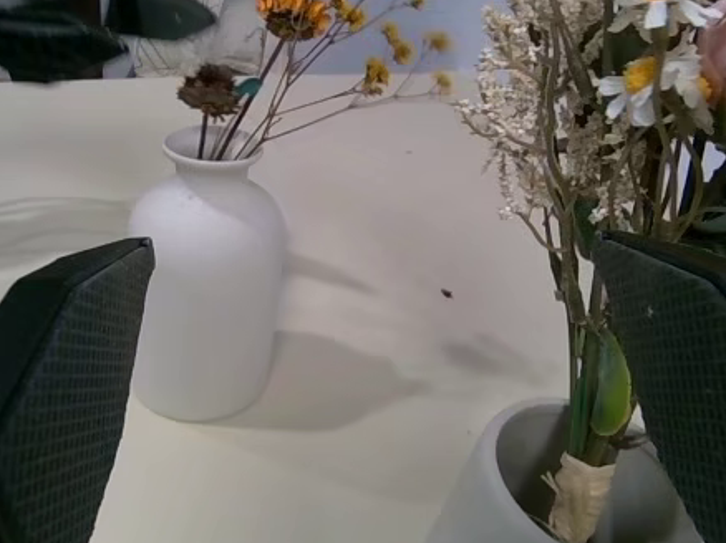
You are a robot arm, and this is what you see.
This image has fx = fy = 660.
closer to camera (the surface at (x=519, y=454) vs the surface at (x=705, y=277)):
The surface at (x=705, y=277)
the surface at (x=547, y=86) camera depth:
0.164 m
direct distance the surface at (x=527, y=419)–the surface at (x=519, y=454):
0.011 m
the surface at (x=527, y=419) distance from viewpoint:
0.189 m
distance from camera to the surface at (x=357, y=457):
0.332 m
